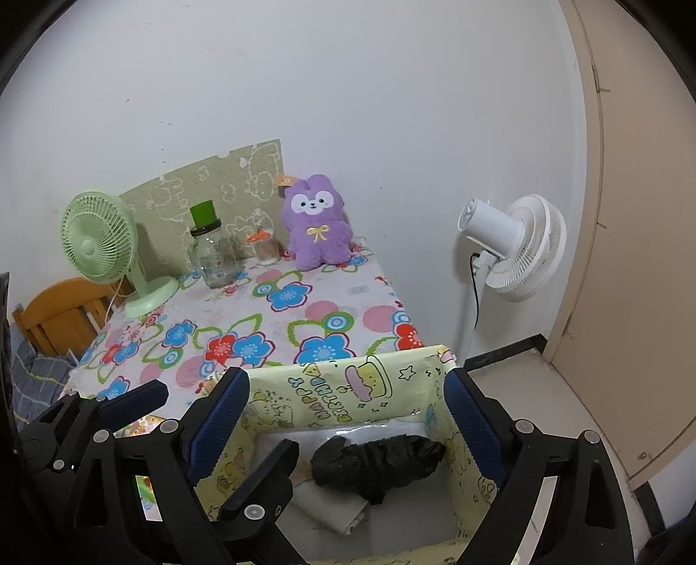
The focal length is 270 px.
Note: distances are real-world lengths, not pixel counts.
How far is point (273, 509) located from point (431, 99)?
2.519ft

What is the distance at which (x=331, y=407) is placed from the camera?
0.693 ft

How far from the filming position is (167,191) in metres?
0.537

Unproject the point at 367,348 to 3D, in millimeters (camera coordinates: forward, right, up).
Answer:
(339, 27, -65)

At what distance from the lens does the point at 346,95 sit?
49.6 cm

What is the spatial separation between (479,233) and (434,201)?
0.175 metres

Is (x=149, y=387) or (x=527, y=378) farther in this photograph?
(x=527, y=378)

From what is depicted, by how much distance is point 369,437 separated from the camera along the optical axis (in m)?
0.219

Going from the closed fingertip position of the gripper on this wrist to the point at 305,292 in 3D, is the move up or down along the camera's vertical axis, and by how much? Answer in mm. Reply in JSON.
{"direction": "up", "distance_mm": 46}

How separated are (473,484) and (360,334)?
0.839ft

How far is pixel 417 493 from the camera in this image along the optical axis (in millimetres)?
169

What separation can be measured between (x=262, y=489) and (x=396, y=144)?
27.16 inches

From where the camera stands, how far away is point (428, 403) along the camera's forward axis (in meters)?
0.211

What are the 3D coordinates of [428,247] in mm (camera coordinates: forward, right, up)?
(739, 239, 144)

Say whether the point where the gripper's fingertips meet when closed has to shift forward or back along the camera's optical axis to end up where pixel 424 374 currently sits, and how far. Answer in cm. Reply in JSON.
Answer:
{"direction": "forward", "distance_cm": 7.1}

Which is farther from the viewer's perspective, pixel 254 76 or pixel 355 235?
pixel 355 235

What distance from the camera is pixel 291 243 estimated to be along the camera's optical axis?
55.6 cm

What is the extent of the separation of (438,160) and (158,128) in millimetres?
731

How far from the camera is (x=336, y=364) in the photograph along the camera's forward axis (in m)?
0.193

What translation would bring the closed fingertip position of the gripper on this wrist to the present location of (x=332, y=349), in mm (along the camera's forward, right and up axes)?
(218, -19, -31)

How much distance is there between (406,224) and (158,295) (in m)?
0.661

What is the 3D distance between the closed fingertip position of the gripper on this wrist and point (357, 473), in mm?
99

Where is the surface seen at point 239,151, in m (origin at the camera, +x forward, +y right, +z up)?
(0.530, -0.252, 0.345)

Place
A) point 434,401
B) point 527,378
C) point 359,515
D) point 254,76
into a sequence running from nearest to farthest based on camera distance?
point 359,515 < point 434,401 < point 254,76 < point 527,378

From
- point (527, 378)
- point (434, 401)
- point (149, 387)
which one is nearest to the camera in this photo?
point (149, 387)

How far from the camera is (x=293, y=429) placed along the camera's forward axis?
0.226 meters

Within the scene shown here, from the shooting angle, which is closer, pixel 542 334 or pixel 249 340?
pixel 249 340
